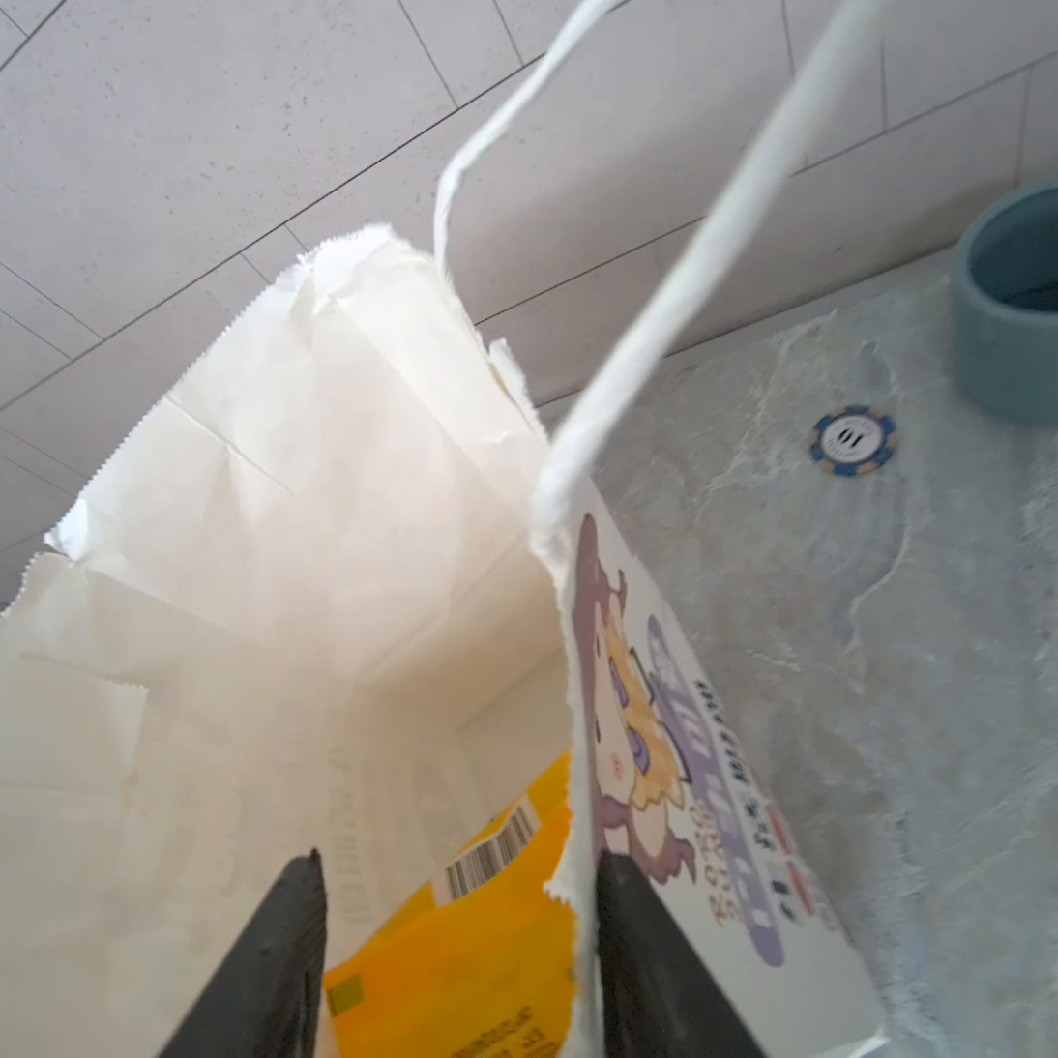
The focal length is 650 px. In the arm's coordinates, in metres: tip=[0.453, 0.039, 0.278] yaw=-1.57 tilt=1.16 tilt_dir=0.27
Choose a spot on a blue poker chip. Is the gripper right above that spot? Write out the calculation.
Blue poker chip: pixel (854, 435)
Going straight down, the gripper lands at: (770, 967)
Offset right in the image ~ 0.105 m
Offset up in the image ~ 0.221 m
Image right, in the arm's axes = (cos(yaw), sin(yaw)) = (cos(-1.57), sin(-1.57)) = (0.001, -1.000)
Image up, in the arm's axes = (-sin(yaw), cos(yaw)) = (1.000, 0.001)
Move = offset right * image right + offset up * image up = 0.105 * (0.001, -1.000) + 0.221 * (1.000, 0.001) = (0.221, -0.105) m
Goal = tip + move = (0.453, 0.039) + (0.221, -0.105) = (0.674, -0.066) m
Distance to move = sqrt(0.221**2 + (-0.105)**2) = 0.245 m
Lined up (within 0.02 m)? 0.245 >= 0.02, so no
